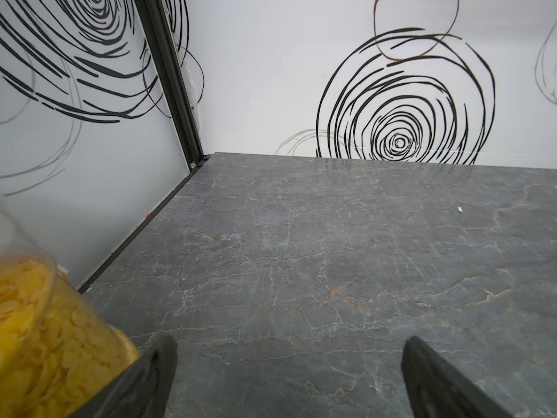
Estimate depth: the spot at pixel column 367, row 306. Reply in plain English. Looks like 22.0 centimeters.
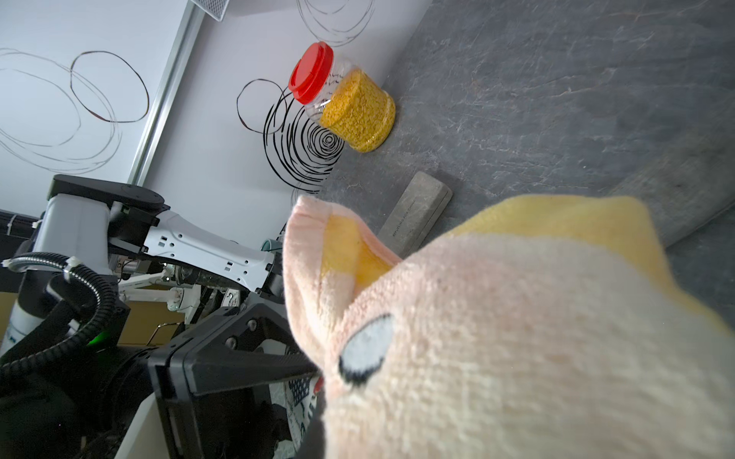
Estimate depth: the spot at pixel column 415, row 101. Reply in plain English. Looks like 54.5 centimeters.
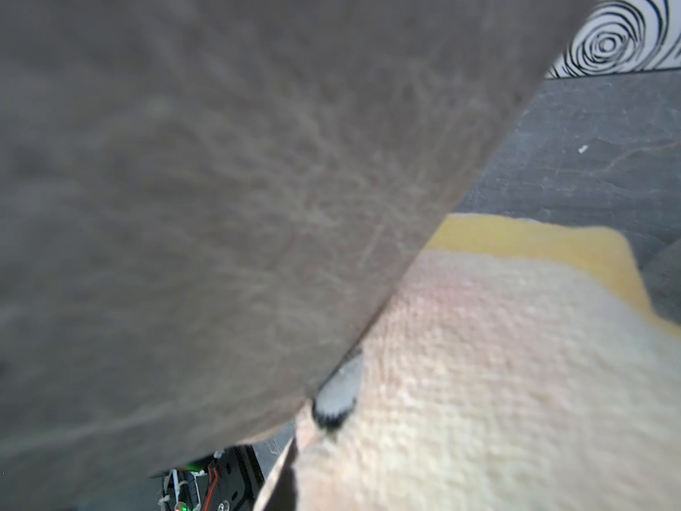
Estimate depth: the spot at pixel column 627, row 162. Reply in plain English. Looks like 33.7 centimeters.
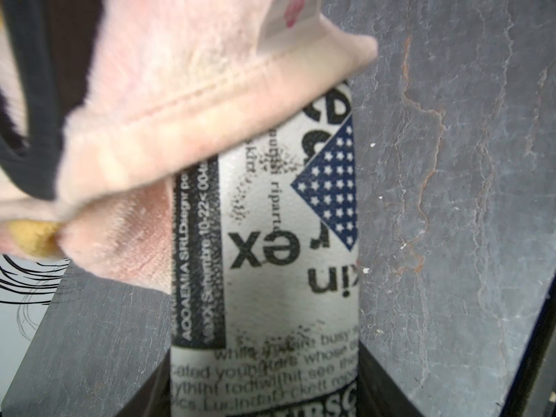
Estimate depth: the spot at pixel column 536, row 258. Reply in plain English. Looks like 17.9 centimeters.
